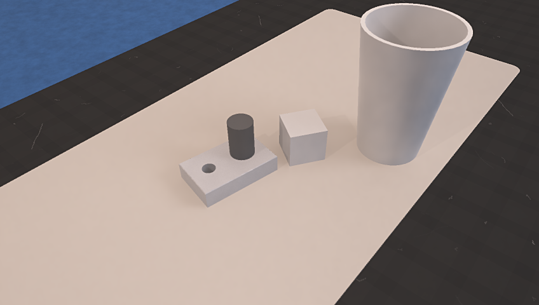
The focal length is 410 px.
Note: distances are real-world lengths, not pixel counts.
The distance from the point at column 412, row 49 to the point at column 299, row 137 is 10 cm.
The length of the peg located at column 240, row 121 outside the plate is 3 cm.
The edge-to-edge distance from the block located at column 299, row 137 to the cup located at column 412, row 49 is 3 cm.
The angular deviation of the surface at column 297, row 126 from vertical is 90°.
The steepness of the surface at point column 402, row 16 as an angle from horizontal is 84°.
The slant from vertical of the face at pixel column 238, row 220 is 90°.
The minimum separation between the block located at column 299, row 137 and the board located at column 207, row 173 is 1 cm.
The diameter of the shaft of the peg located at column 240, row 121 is 2 cm.
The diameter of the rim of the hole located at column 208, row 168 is 1 cm.
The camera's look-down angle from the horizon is 42°.
